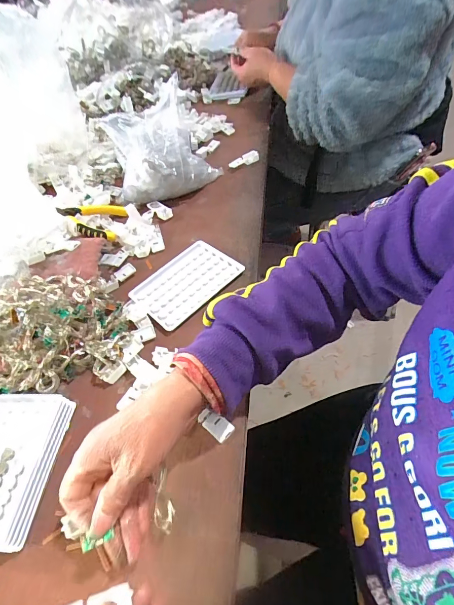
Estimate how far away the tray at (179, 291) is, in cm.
45.7
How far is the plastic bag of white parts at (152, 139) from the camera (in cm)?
57.1
